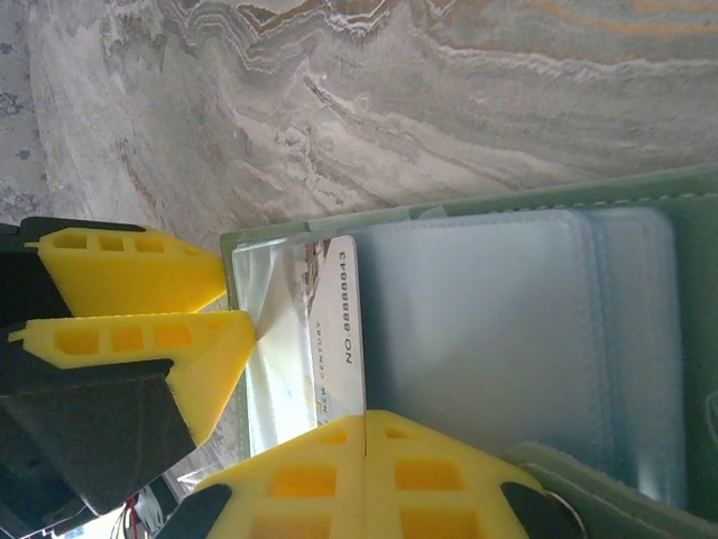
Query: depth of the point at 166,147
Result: 20.6 cm
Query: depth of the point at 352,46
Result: 10.4 cm
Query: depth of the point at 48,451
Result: 10.8 cm
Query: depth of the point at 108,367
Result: 11.0 cm
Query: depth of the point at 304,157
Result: 12.7 cm
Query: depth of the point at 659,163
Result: 6.3 cm
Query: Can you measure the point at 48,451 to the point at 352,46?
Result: 12.5 cm
